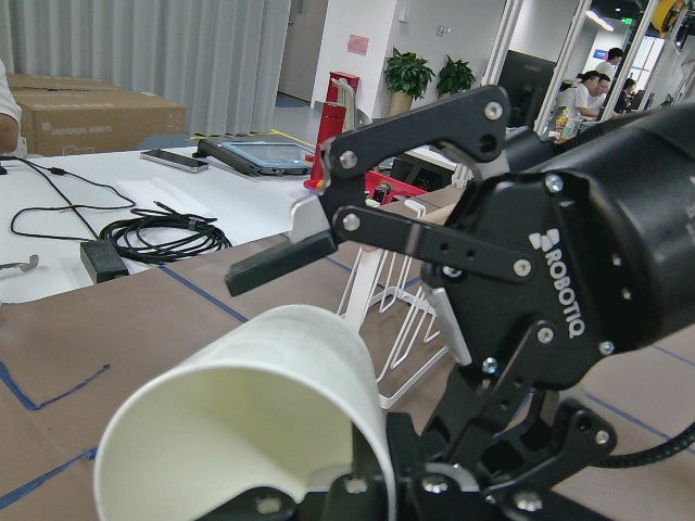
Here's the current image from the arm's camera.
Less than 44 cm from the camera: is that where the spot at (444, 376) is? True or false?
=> False
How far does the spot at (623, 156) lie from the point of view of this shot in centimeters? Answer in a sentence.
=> From the lens, the spot at (623, 156) is about 16.1 cm away.
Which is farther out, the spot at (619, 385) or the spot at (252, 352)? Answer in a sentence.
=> Looking at the spot at (619, 385) and the spot at (252, 352), the one further back is the spot at (619, 385).
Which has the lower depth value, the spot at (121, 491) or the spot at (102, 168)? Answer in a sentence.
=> Between the spot at (102, 168) and the spot at (121, 491), the nearer to the camera turns out to be the spot at (121, 491).
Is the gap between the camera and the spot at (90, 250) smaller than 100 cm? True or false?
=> True
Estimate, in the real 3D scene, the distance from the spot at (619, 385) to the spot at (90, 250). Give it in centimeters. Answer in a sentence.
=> The actual distance between the spot at (619, 385) and the spot at (90, 250) is close to 79.1 cm.
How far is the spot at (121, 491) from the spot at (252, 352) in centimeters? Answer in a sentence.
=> The real-world distance between the spot at (121, 491) and the spot at (252, 352) is approximately 5.8 cm.
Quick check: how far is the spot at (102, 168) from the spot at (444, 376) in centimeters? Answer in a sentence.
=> The estimated distance from the spot at (444, 376) to the spot at (102, 168) is 96.2 cm.
